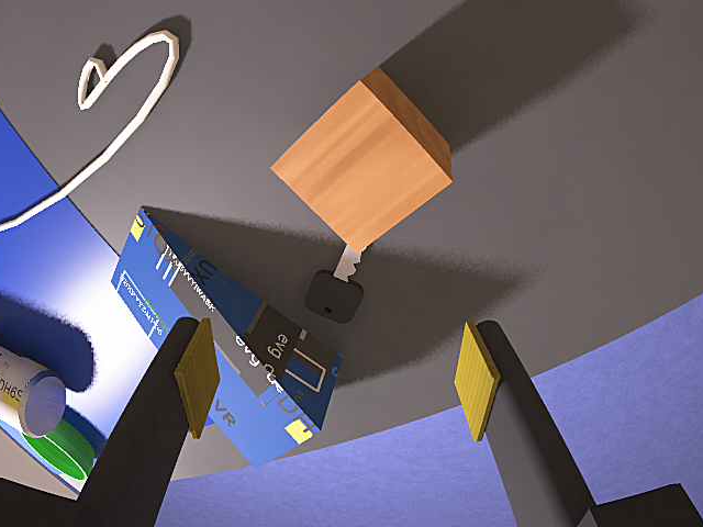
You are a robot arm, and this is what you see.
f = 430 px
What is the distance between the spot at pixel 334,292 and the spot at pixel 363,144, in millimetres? Around 94mm.
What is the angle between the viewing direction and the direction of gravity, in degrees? Around 34°.
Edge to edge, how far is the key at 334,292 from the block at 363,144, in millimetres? Around 14mm.
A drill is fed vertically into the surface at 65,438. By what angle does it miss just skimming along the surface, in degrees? Around 13°.
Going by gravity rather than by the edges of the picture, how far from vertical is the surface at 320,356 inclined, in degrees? Around 0°.
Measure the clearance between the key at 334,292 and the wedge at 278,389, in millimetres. Around 16mm.
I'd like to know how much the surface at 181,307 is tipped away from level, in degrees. Around 21°.
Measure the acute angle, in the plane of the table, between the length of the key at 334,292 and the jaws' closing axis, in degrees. Around 71°.
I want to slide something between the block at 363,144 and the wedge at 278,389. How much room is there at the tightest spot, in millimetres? Around 81mm.
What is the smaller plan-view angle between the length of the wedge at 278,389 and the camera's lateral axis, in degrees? Around 38°.
